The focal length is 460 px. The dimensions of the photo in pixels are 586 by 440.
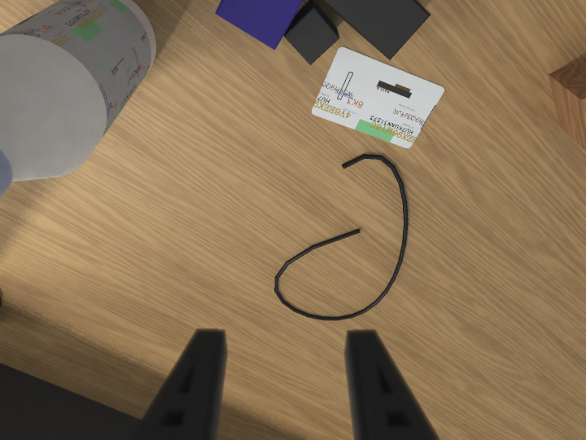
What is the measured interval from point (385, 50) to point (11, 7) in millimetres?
248

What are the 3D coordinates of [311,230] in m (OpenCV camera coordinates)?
(0.017, 0.009, 0.421)

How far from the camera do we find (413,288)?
1.532ft

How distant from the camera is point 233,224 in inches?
16.39

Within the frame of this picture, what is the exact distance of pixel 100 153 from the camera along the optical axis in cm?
37.2

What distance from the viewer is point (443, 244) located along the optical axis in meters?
0.43

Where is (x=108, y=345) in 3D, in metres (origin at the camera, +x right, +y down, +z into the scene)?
(-0.206, 0.140, 0.517)

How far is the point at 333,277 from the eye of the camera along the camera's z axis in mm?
457

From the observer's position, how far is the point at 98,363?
53.7cm

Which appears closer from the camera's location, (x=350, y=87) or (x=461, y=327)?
(x=350, y=87)

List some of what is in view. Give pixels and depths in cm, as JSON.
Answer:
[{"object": "card", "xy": [376, 98], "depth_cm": 34.5}, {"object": "cube", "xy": [312, 32], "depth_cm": 29.2}, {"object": "bottle", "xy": [67, 83], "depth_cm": 20.5}, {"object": "block", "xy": [382, 20], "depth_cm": 28.5}]

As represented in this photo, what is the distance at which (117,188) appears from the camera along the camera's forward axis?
1.287 ft

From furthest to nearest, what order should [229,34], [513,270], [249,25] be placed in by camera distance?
1. [513,270]
2. [229,34]
3. [249,25]

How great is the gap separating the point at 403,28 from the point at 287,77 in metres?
0.09

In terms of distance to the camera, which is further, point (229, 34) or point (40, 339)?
point (40, 339)

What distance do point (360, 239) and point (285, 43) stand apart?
0.19 meters

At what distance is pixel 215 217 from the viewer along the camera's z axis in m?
0.41

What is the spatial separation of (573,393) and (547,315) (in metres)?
0.17
